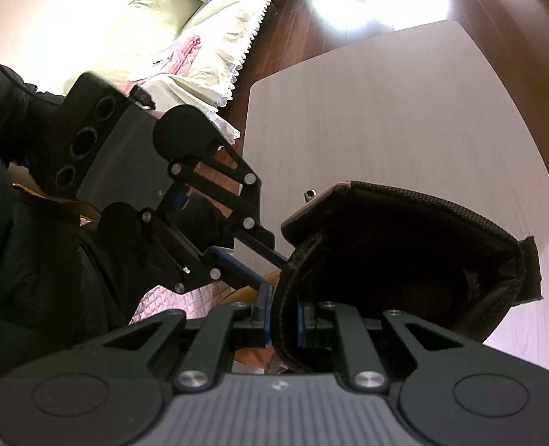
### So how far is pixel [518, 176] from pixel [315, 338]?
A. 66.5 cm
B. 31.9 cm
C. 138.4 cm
B.

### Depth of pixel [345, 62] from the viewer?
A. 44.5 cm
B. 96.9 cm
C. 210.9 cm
A.

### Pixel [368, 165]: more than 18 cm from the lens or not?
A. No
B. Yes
B.

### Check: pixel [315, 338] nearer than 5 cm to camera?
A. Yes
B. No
B.

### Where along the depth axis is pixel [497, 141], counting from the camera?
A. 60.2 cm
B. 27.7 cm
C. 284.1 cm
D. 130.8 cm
B.

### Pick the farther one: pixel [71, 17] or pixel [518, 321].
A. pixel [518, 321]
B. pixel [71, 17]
B.

